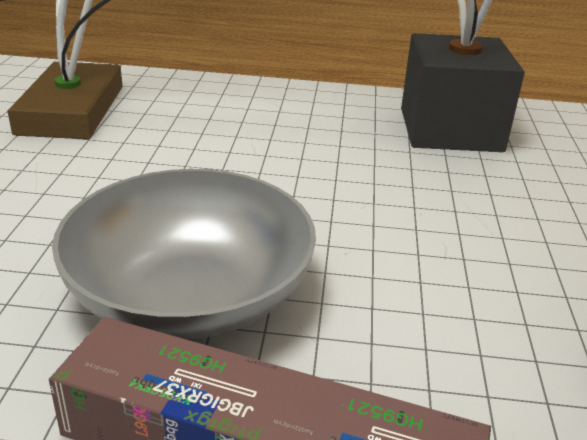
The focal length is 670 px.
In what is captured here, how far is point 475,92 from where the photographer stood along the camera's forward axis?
55.0 cm

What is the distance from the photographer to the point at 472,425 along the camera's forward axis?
28.1 cm

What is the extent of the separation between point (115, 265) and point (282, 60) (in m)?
2.55

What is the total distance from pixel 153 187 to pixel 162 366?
16.6 centimetres

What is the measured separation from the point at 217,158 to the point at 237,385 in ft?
0.94

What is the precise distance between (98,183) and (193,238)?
4.43 inches

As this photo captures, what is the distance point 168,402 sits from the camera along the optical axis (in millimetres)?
285

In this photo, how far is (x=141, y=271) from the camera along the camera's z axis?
0.41m

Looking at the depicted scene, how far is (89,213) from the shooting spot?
410 millimetres

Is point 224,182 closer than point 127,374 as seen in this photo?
No

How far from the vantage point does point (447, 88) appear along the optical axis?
1.800 ft

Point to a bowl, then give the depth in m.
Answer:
[185,250], 0.433 m

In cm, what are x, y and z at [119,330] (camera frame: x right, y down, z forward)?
(-8.2, 5.2, 32.0)

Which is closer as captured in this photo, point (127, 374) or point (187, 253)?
point (127, 374)

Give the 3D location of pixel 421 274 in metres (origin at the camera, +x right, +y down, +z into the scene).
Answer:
(0.082, 0.035, 0.430)

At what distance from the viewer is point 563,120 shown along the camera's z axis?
0.65 m

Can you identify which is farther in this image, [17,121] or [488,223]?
[17,121]

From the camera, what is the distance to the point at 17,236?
0.45 metres
